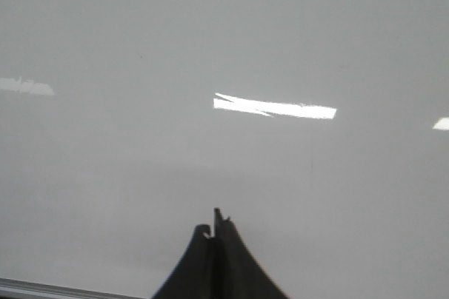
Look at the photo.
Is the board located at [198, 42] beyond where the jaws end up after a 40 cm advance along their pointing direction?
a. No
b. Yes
a
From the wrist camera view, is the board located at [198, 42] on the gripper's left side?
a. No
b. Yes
b
